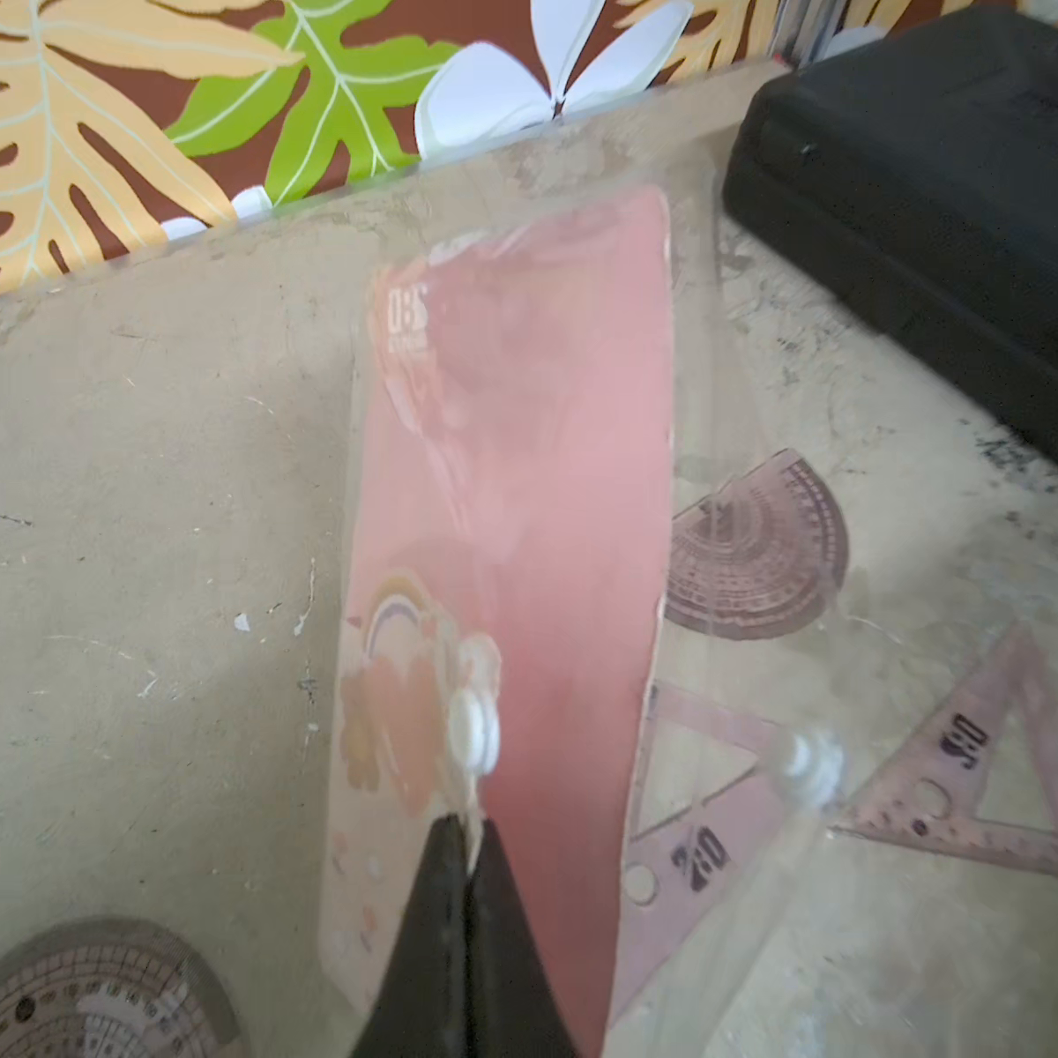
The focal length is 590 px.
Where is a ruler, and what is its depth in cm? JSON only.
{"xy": [917, 802], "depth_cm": 18.7}
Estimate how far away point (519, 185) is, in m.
0.37
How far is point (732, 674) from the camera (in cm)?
20.9
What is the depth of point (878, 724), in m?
0.20
